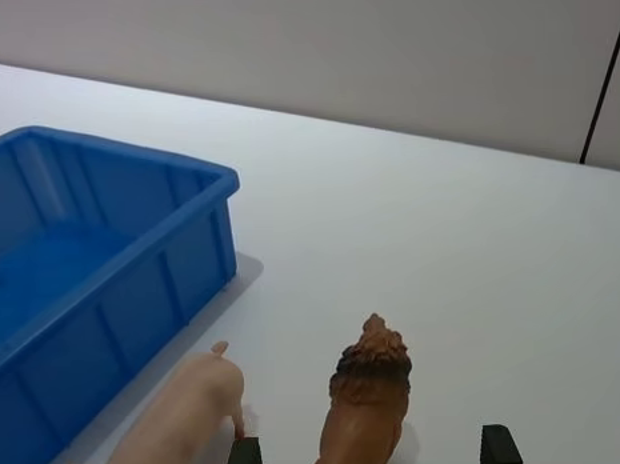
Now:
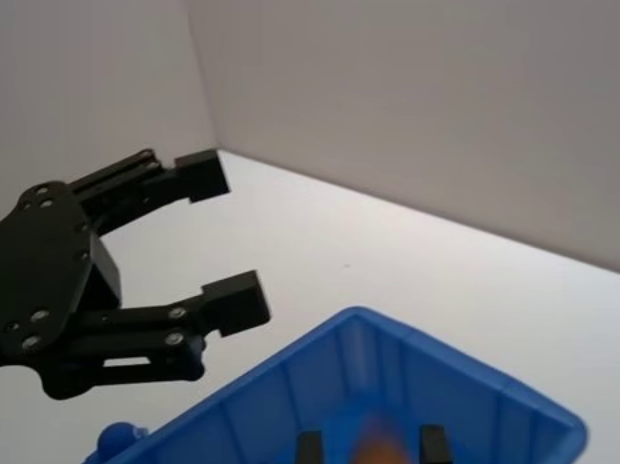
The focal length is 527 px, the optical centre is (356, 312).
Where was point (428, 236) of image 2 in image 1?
[134, 105]
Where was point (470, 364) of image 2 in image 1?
[141, 151]
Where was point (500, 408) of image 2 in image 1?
[172, 182]
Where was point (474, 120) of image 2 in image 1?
out of view
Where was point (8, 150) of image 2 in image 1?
out of view
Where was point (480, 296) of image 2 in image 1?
[183, 143]
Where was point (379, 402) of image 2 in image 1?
[78, 226]
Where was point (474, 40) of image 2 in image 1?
out of view
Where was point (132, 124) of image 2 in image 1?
out of view
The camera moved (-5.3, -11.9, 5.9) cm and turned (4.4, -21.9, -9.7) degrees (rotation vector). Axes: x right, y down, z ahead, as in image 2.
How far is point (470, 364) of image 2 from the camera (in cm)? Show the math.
Match in image 1: (141, 151)
Lens distortion: small
Without the rotation = (141, 151) rotated by (-4.4, 21.9, 9.7) degrees = (378, 189)
Parallax in y = 189 - 364 = -175 px
Pixels from centre = 189 - 312 = -123 px
Depth = (focal length * move down - pixels from centre * move ahead) / parallax = (527 * (-11.9) - (-123) * 5.9) / (-175) = (-6271.3 - (-725.7)) / (-175) = -5545.6 / (-175) = 31.7 cm
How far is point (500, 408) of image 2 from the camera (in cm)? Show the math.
Match in image 1: (172, 182)
Lens distortion: small
Without the rotation = (172, 182) rotated by (-4.4, 21.9, 9.7) degrees = (400, 219)
Parallax in y = 219 - 408 = -189 px
Pixels from centre = 219 - 312 = -93 px
Depth = (focal length * move down - pixels from centre * move ahead) / parallax = (527 * (-11.9) - (-93) * 5.9) / (-189) = (-6271.3 - (-548.7)) / (-189) = -5722.6 / (-189) = 30.3 cm
